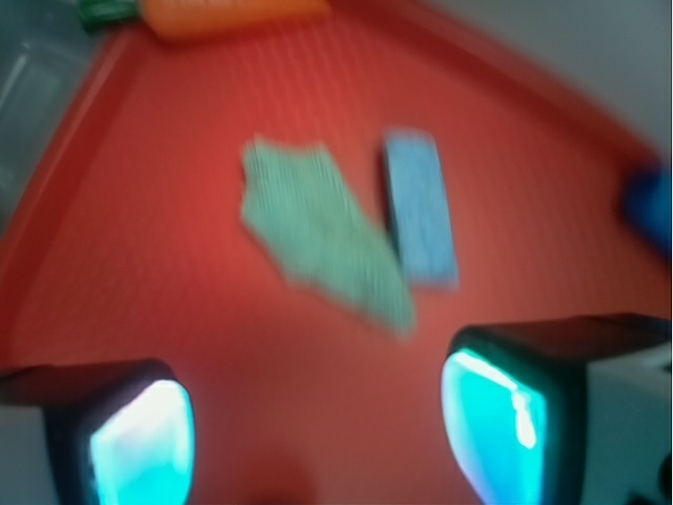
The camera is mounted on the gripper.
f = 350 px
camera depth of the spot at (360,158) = 17.6 cm
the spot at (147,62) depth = 17.9 cm
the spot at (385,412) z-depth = 16.7 cm
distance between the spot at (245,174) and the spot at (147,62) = 8.9 cm
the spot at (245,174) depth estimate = 16.4 cm
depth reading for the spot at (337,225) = 15.3 cm
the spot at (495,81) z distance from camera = 17.5 cm
